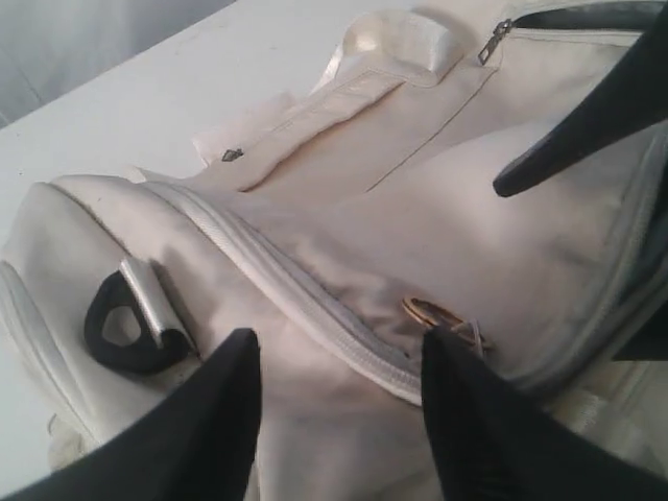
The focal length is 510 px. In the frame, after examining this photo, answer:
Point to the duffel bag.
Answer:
(419,209)

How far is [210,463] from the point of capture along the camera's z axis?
77 millimetres

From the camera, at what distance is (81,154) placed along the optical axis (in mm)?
540

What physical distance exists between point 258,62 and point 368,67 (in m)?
0.193

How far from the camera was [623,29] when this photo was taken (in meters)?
0.328

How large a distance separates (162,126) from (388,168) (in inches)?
11.64

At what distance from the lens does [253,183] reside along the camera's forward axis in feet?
1.306

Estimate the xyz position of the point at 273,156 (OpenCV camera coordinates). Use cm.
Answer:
(-4.8, -5.8, 41.8)

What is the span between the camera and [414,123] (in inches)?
15.94

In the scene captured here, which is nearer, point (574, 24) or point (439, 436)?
point (439, 436)

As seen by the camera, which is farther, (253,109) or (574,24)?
(253,109)

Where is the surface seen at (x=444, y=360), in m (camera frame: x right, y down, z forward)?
(0.021, 0.025, 0.097)

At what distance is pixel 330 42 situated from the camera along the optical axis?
0.621m

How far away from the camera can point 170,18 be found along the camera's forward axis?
2.130ft

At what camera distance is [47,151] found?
0.551 m

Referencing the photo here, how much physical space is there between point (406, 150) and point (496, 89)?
3.45 inches

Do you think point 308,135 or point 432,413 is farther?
point 308,135

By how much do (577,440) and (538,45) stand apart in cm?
36.5
